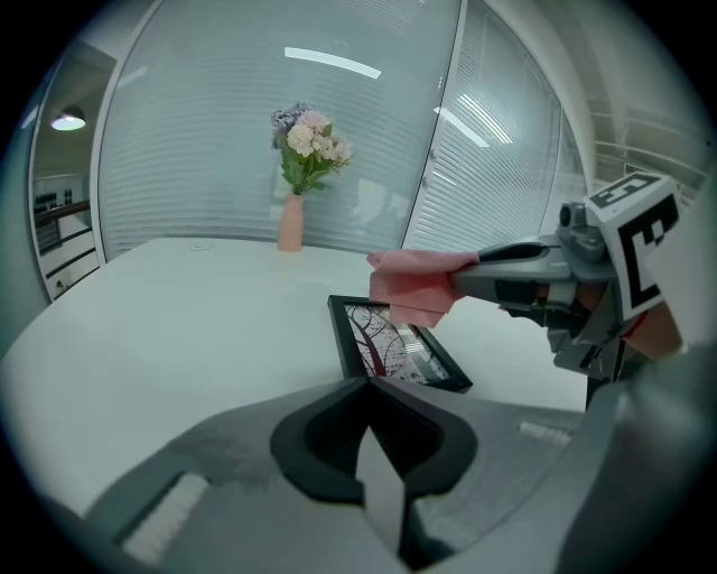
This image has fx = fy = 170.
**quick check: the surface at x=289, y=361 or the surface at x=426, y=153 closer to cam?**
the surface at x=289, y=361

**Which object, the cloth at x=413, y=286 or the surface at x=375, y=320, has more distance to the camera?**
the surface at x=375, y=320

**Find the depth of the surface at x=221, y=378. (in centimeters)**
about 9.6 cm

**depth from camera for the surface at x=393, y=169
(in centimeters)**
about 43.5 cm

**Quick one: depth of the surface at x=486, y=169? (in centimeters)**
about 50.5 cm

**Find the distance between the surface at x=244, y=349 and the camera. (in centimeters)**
about 12.6 cm

